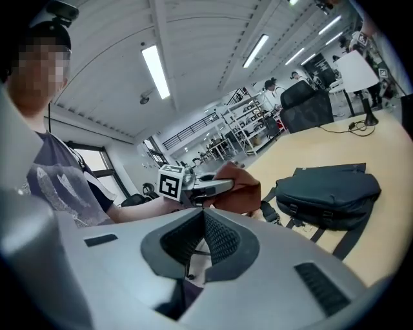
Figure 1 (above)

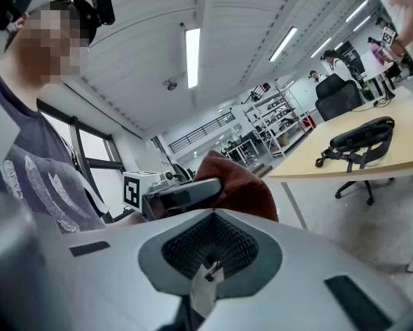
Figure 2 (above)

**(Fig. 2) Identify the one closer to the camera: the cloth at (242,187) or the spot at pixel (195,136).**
the cloth at (242,187)

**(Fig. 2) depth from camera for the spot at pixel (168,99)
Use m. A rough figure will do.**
2.6 m

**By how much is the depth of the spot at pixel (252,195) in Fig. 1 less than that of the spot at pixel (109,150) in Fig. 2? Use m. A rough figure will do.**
1.7 m

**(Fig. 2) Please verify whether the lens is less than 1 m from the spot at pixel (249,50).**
no

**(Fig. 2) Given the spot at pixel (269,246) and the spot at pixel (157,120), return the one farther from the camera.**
the spot at pixel (157,120)

